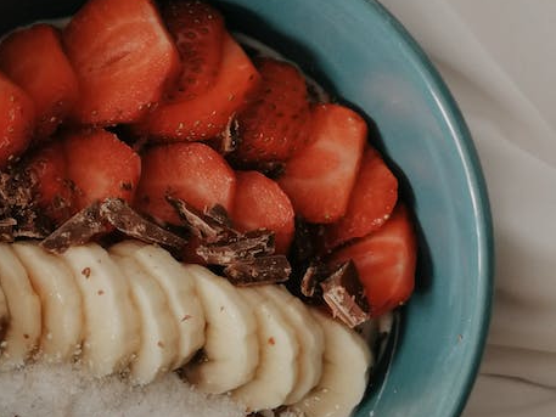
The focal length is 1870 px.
Question: i need the depth for the chocolate piece at 235,248
Options: 8.5 inches | 59.0 inches | 30.9 inches | 16.2 inches
Answer: 16.2 inches

Question: How far into the scene is point 411,306, counting from the camera?
Options: 16.8 inches | 9.1 inches | 31.0 inches | 4.9 inches
Answer: 16.8 inches

Question: More than 40 inches between the camera and point 247,285?
Options: No | Yes
Answer: No

Question: How far from the camera would you say point 194,190 is?
Options: 2.2 inches | 8.4 inches | 4.3 inches | 16.6 inches
Answer: 16.6 inches

Question: camera to point 360,23 distance pls
Options: 8.0 inches | 15.9 inches | 31.5 inches | 4.0 inches
Answer: 15.9 inches

